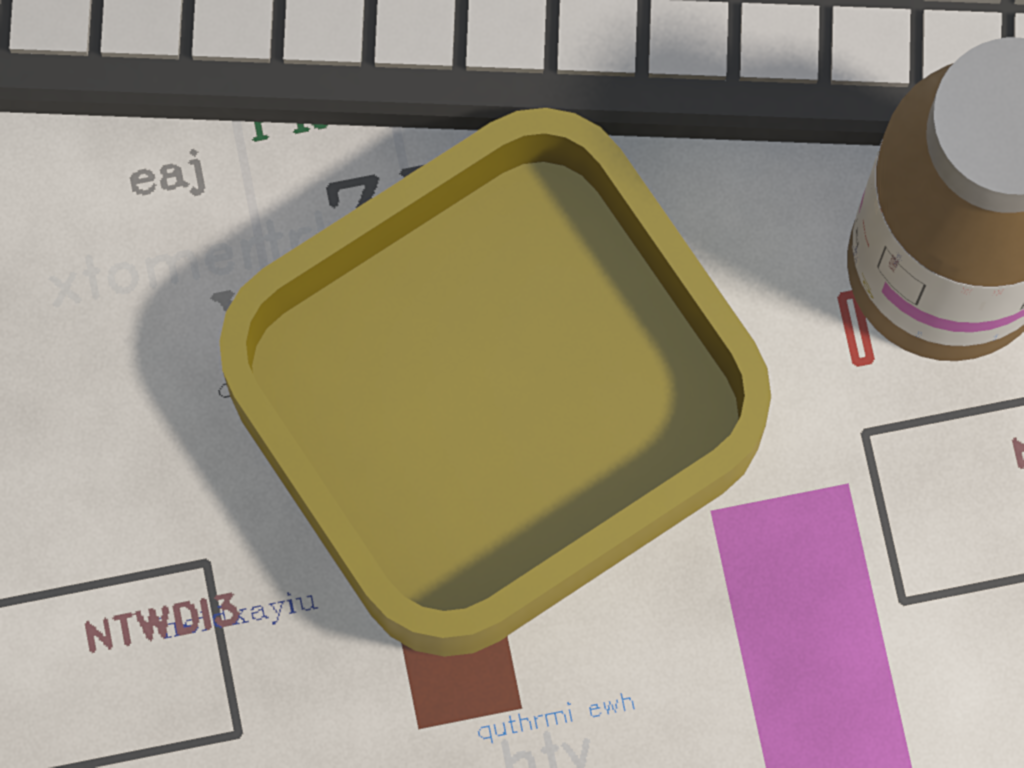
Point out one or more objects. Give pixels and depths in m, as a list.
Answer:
- tray [495, 380]: 0.834 m

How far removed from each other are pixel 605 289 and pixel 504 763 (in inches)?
3.98

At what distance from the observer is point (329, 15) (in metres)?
0.836

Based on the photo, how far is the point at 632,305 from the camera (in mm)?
838

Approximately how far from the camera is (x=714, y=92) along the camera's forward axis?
0.836 meters

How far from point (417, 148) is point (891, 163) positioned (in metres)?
0.124

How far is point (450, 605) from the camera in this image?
82.4 centimetres

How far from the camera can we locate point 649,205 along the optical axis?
82.0 centimetres

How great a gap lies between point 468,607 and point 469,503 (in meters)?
0.033

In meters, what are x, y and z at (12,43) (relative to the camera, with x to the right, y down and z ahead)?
(-0.104, -0.071, 0.835)

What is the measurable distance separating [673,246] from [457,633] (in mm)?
91

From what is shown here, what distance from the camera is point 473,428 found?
832 mm

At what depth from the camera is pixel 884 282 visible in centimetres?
80.7

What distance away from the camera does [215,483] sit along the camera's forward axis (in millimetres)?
832

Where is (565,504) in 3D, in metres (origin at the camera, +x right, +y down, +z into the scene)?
(0.011, 0.025, 0.828)
